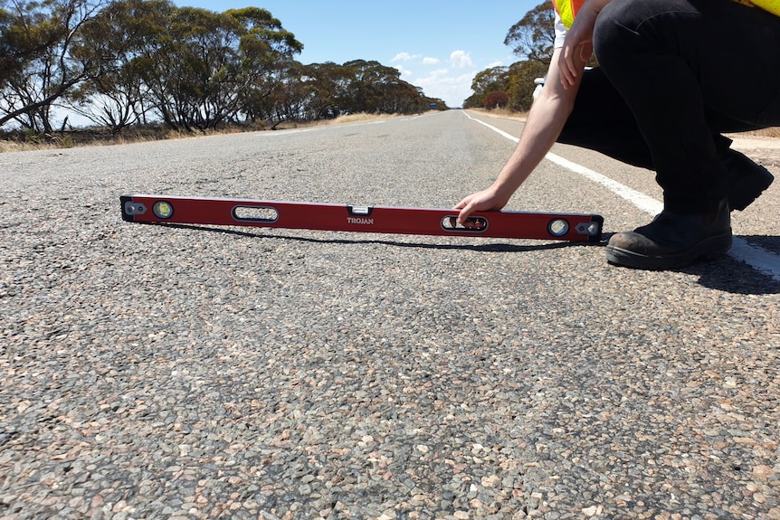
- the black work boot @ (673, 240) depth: 1.55 m
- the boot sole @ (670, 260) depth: 1.56 m
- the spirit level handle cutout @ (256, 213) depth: 1.91 m
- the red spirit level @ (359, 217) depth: 1.83 m
